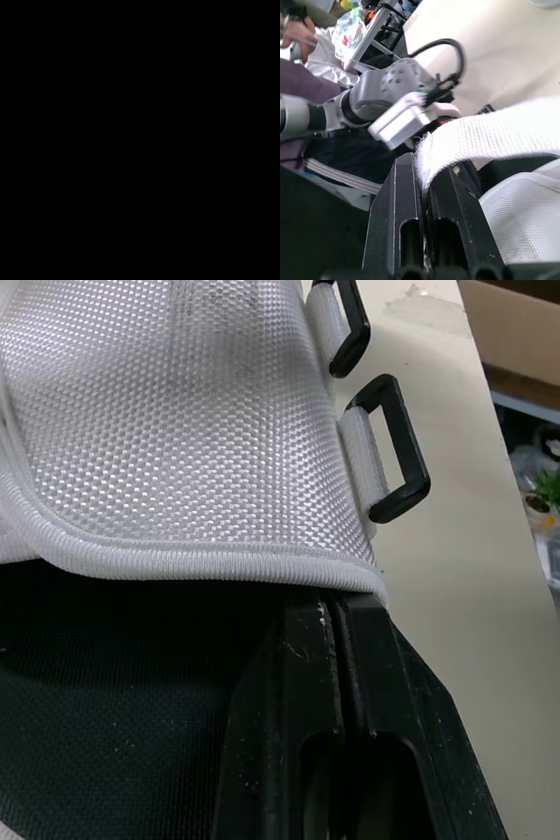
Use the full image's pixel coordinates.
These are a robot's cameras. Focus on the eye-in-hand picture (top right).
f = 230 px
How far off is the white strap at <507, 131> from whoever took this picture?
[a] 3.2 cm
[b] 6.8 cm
[b] 6.8 cm
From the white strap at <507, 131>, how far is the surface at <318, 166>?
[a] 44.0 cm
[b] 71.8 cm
[b] 71.8 cm
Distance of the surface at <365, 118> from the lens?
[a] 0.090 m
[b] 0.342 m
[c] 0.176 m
[b] 0.342 m
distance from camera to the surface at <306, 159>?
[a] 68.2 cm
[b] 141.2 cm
[a] 68.2 cm
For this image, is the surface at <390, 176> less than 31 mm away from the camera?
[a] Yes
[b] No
[b] No
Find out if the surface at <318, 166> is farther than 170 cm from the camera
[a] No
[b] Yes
[a] No
